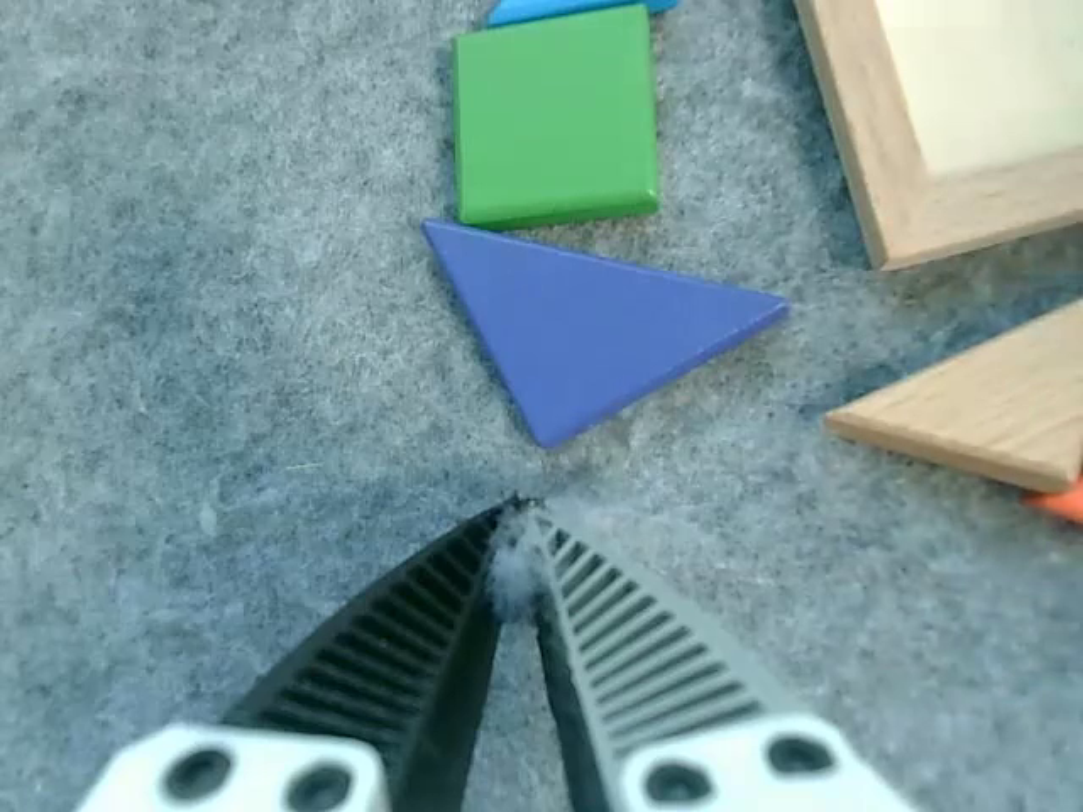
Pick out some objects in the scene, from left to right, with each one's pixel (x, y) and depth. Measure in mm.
- green square block: [555, 117], 130 mm
- blue triangle block: [576, 339], 127 mm
- wooden triangle block: [1007, 408], 111 mm
- orange block: [1068, 504], 111 mm

